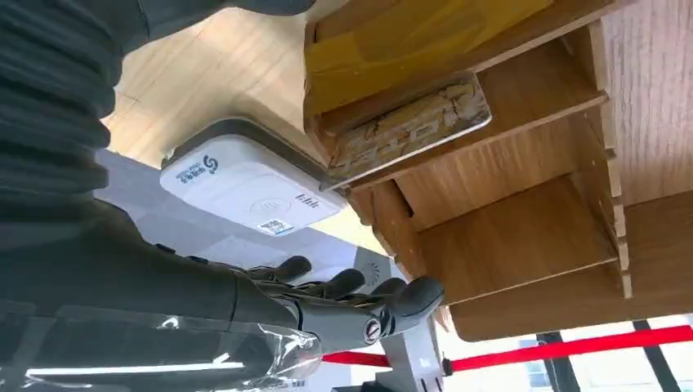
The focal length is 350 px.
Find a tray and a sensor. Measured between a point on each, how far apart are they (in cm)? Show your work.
Tray: at (523, 246), depth ≈ 19.4 cm
Sensor: at (248, 184), depth ≈ 24.4 cm
Offset in the image plane ≈ 16.9 cm
Depth offset = 24.4 - 19.4 = 5.0 cm
Distance = sqrt(offset in the image plane^2 + depth offset^2) = sqrt(16.9^2 + 5.0^2) = 17.6 cm
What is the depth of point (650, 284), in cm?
18.5
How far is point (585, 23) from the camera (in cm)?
10.4
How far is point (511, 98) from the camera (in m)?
0.133
